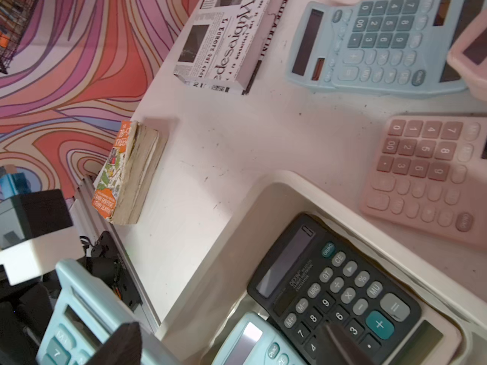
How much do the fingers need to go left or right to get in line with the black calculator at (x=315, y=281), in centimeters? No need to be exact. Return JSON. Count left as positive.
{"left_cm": -9}

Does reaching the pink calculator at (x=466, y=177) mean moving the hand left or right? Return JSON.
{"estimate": "right"}

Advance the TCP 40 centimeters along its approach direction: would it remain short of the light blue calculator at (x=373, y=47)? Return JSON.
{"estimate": false}

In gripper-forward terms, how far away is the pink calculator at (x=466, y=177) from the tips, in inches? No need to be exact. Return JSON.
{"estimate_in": 7}

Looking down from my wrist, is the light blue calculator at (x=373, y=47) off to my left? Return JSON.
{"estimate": false}

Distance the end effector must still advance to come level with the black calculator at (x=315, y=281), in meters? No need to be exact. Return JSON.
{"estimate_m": 0.15}

